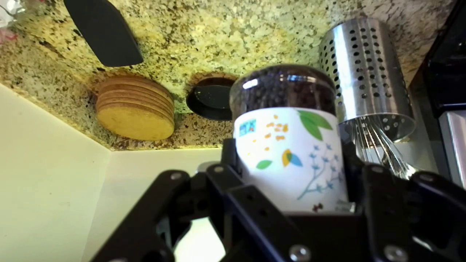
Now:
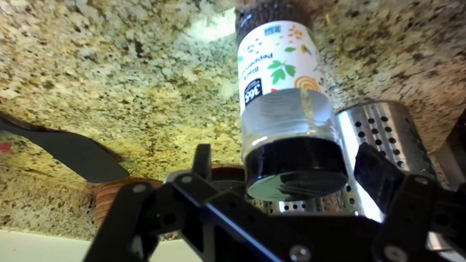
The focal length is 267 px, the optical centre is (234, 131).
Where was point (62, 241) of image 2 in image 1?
[61, 124]
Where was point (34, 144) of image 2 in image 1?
[63, 6]
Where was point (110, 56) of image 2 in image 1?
out of view
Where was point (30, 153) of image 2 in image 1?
[53, 18]
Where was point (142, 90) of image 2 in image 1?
out of view
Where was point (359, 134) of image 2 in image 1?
[351, 40]
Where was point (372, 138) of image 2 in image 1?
[361, 43]
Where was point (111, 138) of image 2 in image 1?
[137, 15]
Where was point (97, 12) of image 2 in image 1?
out of view
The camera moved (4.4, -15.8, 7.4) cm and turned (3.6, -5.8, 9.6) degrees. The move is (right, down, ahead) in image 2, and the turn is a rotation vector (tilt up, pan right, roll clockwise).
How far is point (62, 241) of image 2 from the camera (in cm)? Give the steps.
Same point in image 1: (61, 124)
Lens distortion: small
Without the rotation = (61, 124) rotated by (-3.6, 5.8, -9.6) degrees = (99, 166)
Disparity in y = 166 - 241 = -75 px
Pixels from centre = 166 - 131 = 35 px
Depth = (focal length * move down - pixels from centre * move ahead) / disparity = (267 * (-15.8) - 35 * 7.4) / (-75) = (-4218.6 - 259) / (-75) = -4477.6 / (-75) = 59.7 cm
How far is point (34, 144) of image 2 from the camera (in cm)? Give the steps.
Same point in image 1: (63, 6)
Lens distortion: small
Without the rotation = (63, 6) rotated by (-3.6, 5.8, -9.6) degrees = (87, 58)
Disparity in y = 58 - 144 = -86 px
Pixels from centre = 58 - 131 = -73 px
Depth = (focal length * move down - pixels from centre * move ahead) / disparity = (267 * (-15.8) - (-73) * 7.4) / (-86) = (-4218.6 - (-540.2)) / (-86) = -3678.4 / (-86) = 42.8 cm
